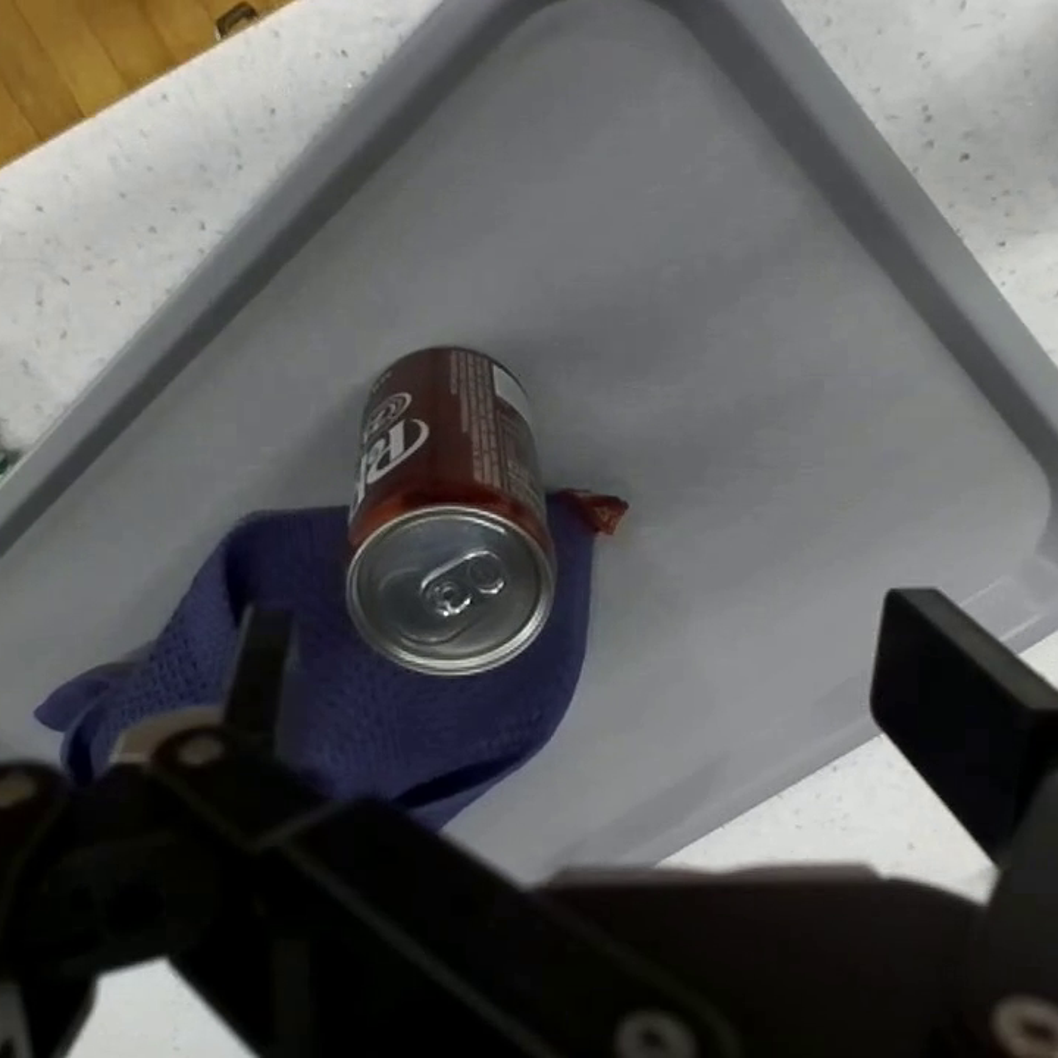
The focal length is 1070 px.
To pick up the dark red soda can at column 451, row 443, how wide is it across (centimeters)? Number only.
5.2
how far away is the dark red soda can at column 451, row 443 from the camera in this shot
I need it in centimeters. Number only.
29.1
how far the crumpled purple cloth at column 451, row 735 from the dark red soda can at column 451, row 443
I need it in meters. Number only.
0.136
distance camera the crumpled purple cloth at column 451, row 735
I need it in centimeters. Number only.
38.4
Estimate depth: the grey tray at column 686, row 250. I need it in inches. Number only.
13.2
